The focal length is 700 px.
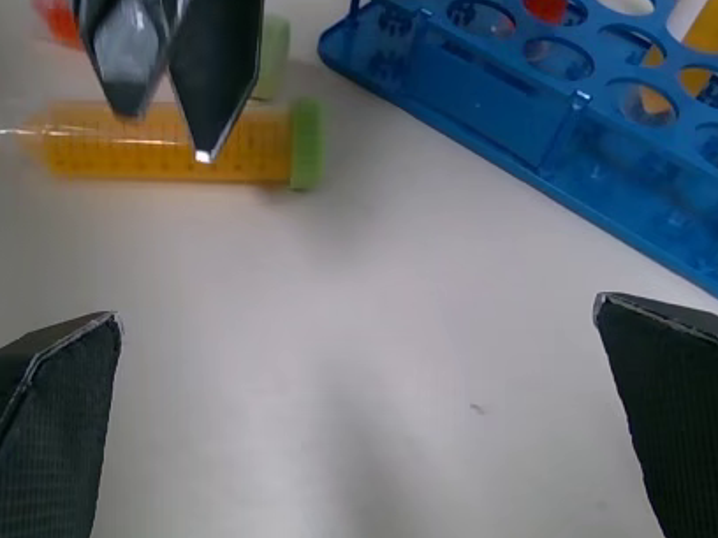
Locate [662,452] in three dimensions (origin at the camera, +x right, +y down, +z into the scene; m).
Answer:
(0.037, 0.022, 0.087)

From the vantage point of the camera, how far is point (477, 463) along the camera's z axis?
8.11 inches

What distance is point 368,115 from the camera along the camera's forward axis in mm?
298

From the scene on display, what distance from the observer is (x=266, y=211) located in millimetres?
250

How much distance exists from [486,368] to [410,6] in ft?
0.470

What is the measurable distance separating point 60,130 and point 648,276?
220mm

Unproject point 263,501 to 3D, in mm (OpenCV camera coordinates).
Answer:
(-26, 64, 186)

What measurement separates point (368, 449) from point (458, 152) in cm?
14.3

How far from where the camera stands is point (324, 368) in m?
0.215

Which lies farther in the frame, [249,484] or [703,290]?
[703,290]

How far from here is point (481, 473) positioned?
0.670ft

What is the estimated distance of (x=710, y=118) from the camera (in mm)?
263

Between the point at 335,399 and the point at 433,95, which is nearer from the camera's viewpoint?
the point at 335,399

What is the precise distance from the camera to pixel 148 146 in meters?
0.238

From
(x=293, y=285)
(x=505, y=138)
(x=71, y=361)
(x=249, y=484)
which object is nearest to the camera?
(x=71, y=361)

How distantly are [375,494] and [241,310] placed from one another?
0.071 meters

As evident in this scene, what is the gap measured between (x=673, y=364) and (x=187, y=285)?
16.7 cm

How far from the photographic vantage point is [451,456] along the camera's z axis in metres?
0.206

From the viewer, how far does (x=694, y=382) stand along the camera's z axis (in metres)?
0.080

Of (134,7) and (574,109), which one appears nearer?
(134,7)

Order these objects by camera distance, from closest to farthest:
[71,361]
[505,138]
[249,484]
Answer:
[71,361]
[249,484]
[505,138]

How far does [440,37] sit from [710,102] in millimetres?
106

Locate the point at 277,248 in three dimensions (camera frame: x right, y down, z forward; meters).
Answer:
(-0.029, -0.006, 0.241)
